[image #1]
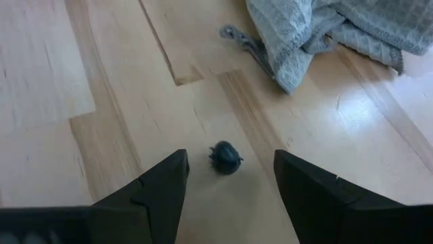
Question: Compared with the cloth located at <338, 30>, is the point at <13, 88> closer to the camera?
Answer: yes

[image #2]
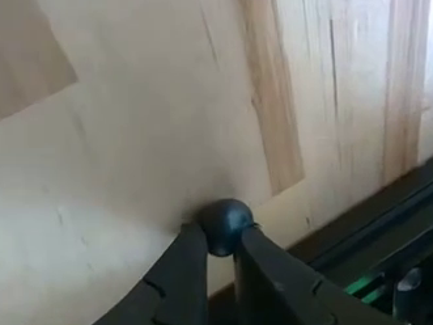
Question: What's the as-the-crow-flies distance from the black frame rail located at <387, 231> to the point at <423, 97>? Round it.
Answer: About 4 centimeters.

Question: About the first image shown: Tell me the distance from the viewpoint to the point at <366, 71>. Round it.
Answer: Roughly 16 centimeters.

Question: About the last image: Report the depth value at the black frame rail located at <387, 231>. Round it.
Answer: About 14 centimeters.

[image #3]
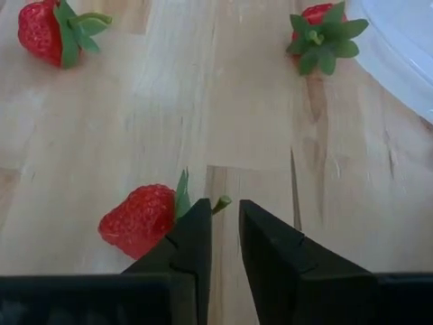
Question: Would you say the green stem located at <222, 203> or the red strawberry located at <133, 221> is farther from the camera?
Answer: The green stem is further.

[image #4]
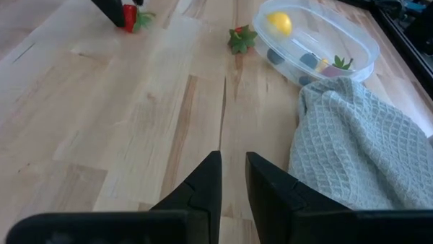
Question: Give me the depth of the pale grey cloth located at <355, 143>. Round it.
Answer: Maybe 20 centimeters.

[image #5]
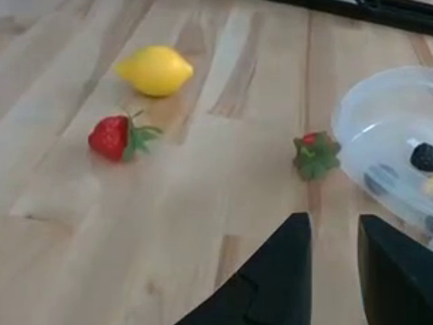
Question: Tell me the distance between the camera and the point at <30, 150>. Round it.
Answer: It's 35 centimeters away.

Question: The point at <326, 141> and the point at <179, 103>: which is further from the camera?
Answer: That would be the point at <179, 103>.

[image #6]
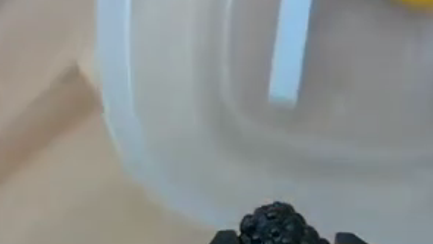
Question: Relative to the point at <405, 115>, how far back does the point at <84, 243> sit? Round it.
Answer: Around 4 centimeters, I think.

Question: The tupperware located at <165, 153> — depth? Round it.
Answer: 23 centimeters, roughly.

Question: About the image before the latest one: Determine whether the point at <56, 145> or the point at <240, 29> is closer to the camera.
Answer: Should be the point at <56, 145>.

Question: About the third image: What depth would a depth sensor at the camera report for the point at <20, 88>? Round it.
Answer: 15 centimeters from the camera.

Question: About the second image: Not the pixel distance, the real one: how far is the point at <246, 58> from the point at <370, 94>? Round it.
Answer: Looks like 4 centimeters.

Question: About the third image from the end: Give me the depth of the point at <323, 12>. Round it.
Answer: Depth: 38 centimeters.

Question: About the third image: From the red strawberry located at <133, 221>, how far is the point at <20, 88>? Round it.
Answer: About 10 centimeters, straight-line.

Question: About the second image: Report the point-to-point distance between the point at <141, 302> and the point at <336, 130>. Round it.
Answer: Around 8 centimeters, point to point.

